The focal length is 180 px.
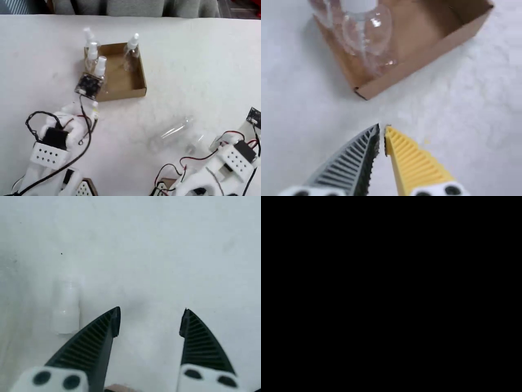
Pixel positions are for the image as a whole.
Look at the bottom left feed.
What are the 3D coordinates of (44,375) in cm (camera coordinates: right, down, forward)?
(-3.7, 3.3, 7.6)

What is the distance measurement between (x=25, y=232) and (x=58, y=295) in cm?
6.7

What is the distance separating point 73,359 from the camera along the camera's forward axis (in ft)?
0.29

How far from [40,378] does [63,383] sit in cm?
1.1

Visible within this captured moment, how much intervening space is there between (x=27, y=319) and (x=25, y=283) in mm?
35

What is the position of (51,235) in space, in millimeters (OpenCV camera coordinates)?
(-78, -56, 174)

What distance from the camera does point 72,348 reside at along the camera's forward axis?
0.09 metres

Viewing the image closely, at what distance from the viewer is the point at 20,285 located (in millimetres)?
179

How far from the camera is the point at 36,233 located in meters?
0.17

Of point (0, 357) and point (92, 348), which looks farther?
point (0, 357)

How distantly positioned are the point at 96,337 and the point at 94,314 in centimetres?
8.6

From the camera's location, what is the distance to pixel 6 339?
18.2cm

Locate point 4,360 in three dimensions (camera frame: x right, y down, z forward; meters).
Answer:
(-0.126, 0.065, 0.178)

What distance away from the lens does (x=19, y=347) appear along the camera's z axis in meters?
0.19

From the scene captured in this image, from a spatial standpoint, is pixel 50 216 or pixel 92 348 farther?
pixel 50 216

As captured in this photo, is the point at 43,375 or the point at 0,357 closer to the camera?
the point at 43,375

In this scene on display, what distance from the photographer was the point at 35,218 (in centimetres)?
17.1

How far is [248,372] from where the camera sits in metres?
0.21

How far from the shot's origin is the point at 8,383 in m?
0.18

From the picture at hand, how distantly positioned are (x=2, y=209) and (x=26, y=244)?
37 millimetres

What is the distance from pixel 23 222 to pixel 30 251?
0.087 feet
